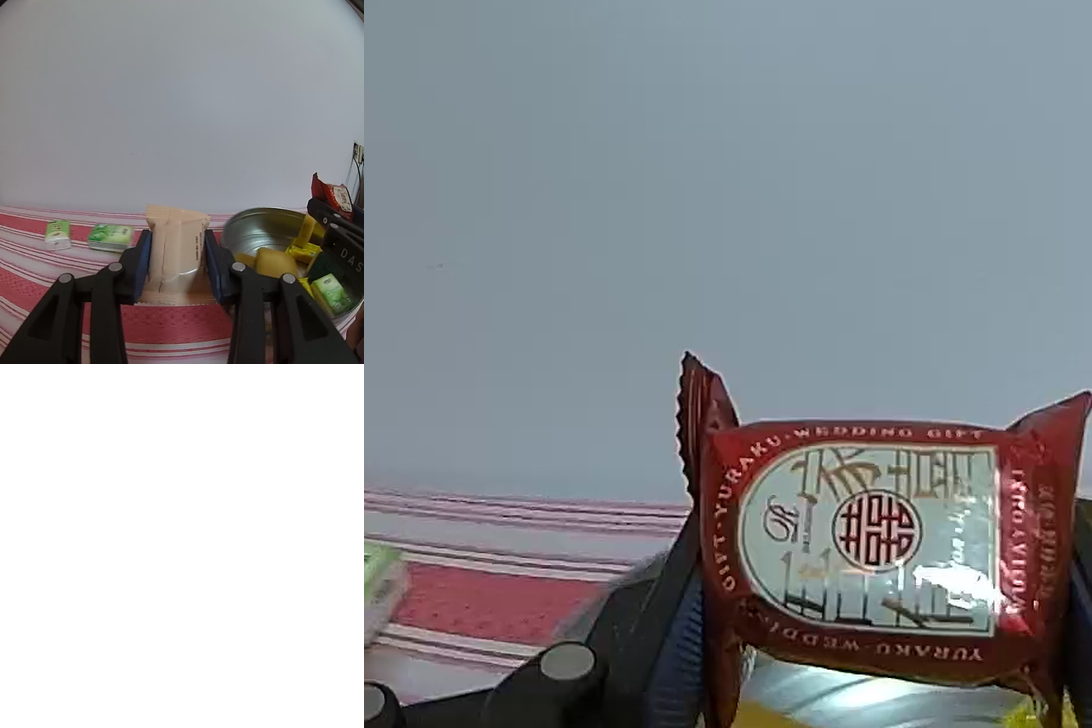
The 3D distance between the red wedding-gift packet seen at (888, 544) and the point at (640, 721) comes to 39 mm.
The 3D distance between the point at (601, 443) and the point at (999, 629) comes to 391 mm.
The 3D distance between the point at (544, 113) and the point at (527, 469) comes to 224 mm.
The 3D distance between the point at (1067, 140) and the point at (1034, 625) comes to 345 mm.
